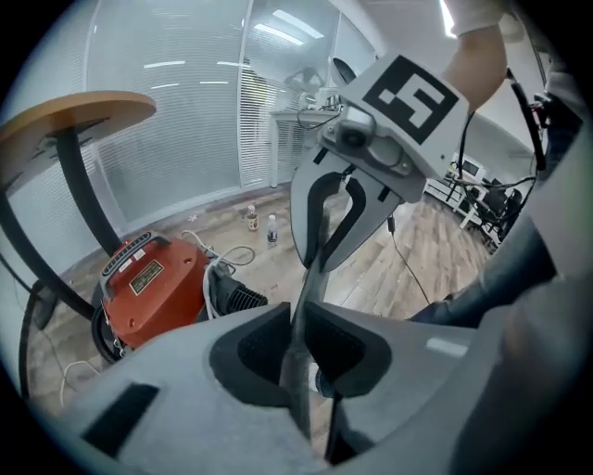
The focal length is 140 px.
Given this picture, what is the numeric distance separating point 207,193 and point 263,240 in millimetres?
755

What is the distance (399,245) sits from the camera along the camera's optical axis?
0.99 metres

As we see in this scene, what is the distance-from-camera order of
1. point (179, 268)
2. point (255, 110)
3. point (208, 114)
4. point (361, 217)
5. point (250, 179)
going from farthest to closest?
1. point (250, 179)
2. point (255, 110)
3. point (208, 114)
4. point (179, 268)
5. point (361, 217)

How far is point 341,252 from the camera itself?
0.13 metres

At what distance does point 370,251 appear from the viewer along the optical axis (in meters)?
0.90

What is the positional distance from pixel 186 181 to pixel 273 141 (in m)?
0.86

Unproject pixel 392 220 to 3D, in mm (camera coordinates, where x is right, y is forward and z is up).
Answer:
(778, 1005, 108)

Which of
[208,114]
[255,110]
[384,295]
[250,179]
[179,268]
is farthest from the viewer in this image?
[250,179]

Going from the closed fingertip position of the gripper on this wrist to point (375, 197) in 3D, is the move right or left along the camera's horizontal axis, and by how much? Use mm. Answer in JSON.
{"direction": "right", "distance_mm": 61}

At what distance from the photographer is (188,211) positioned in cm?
101.3

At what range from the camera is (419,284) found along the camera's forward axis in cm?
71.3

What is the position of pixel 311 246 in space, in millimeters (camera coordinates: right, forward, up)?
(15, 132, -12)

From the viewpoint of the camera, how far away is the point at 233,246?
802mm

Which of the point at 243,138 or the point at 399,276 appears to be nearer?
the point at 399,276

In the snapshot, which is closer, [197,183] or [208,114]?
[208,114]

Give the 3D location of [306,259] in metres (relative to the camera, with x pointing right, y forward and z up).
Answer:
(0.009, 0.132, -0.025)

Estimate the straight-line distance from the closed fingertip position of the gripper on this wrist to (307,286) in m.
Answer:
0.01

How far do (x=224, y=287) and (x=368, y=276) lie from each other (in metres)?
0.77

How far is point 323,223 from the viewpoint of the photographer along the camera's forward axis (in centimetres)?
16.0

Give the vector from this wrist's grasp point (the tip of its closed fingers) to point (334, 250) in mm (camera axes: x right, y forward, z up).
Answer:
(28, 18, 38)

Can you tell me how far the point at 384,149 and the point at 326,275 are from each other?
0.422 feet

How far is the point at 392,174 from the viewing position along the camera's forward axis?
0.319ft

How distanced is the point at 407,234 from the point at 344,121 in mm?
1464

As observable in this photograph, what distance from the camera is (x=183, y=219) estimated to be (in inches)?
36.56

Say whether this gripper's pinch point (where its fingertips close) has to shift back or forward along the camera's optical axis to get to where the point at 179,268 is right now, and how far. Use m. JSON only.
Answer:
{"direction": "forward", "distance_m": 0.060}

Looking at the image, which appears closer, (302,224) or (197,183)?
(302,224)

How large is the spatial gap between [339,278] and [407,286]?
459 mm
